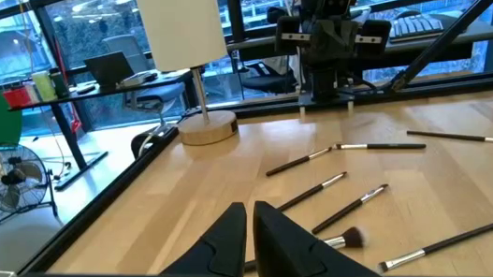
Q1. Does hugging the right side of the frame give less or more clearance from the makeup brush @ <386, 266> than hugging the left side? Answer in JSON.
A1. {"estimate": "less"}

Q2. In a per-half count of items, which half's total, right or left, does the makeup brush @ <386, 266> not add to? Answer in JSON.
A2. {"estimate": "left"}

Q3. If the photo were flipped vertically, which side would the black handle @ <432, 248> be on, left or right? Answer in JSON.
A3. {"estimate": "right"}

